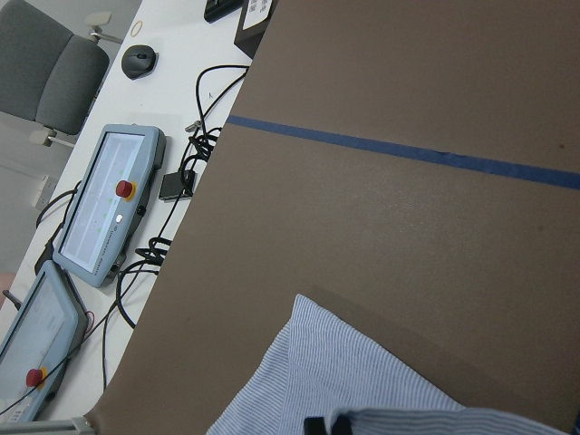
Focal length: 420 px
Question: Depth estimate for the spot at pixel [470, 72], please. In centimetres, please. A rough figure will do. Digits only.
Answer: 32

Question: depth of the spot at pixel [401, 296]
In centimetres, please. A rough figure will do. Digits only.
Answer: 30

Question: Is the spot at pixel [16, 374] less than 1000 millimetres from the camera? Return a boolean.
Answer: true

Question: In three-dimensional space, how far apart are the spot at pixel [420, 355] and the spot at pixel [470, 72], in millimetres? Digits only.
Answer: 212

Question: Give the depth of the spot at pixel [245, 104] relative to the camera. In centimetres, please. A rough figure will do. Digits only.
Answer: 48

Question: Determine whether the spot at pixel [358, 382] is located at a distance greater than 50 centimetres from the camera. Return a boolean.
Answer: false

